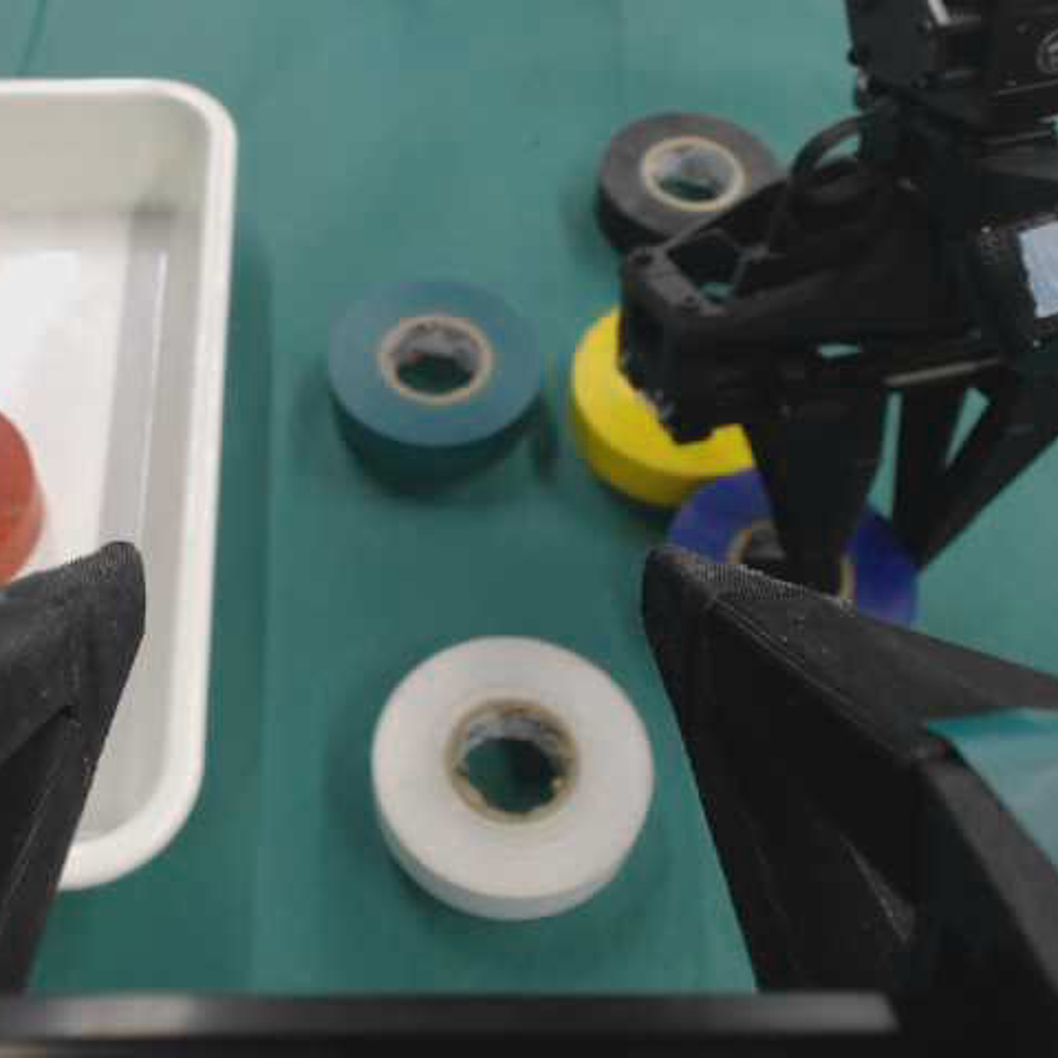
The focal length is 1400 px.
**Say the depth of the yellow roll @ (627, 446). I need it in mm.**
446 mm

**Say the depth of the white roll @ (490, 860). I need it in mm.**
368 mm

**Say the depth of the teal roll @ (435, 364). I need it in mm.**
483 mm

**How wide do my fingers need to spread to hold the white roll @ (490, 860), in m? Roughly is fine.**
0.08 m

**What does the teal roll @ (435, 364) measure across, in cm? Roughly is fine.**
7 cm

